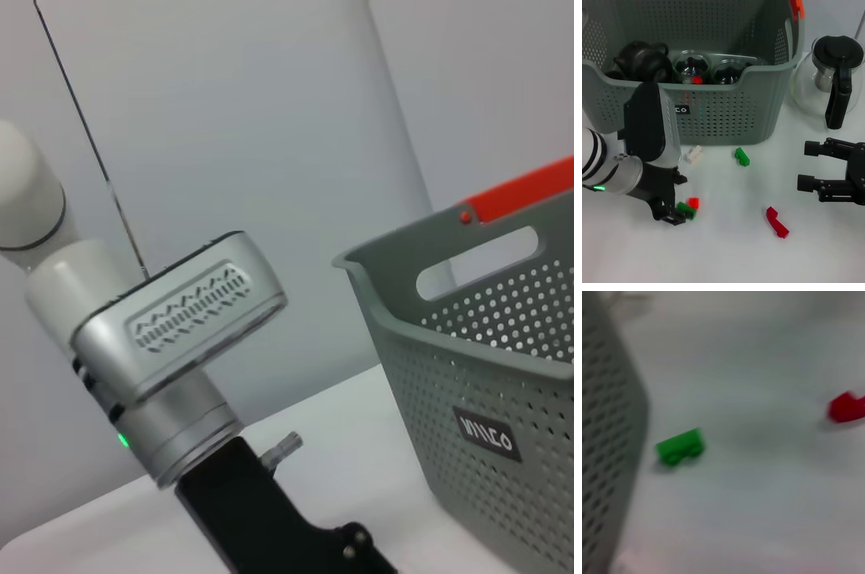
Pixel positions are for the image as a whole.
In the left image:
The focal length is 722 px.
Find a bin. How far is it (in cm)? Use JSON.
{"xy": [530, 359], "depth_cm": 32.1}
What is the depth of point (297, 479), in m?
0.652
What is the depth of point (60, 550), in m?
0.692
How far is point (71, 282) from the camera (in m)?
0.426
